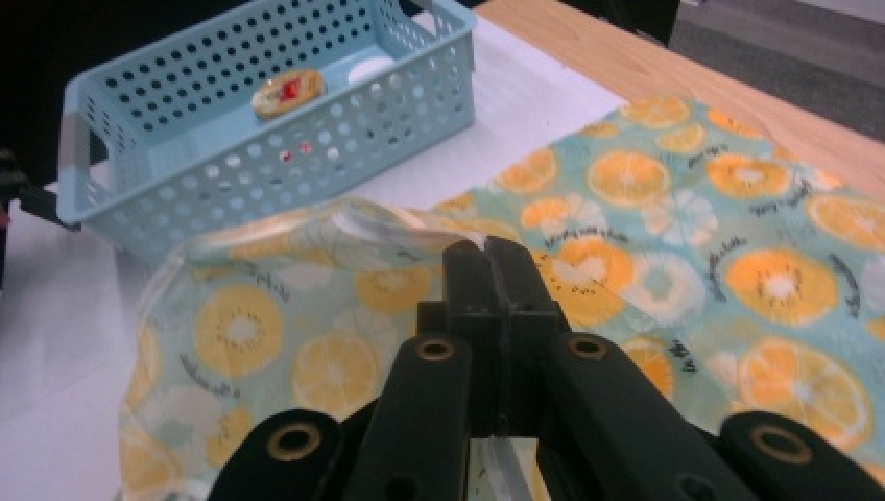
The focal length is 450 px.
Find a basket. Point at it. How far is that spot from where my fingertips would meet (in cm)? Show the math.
Where the fingertips would meet: at (477, 284), depth ~ 11.2 cm
Basket: at (207, 168), depth ~ 28.4 cm
Ahead = object depth - fingertip depth = 28.4 - 11.2 = 17.2 cm
Right of the fingertips ~ -15.6 cm
Down from the fingertips ~ -6.1 cm
Total distance = sqrt(ahead**2 + right**2 + down**2) = sqrt(17.2**2 + (-15.6)**2 + (-6.1)**2) = 24.0 cm
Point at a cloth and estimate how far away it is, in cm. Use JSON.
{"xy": [704, 245], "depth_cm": 25.9}
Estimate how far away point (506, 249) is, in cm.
11.5
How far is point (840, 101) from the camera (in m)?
1.156
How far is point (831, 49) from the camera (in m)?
1.275
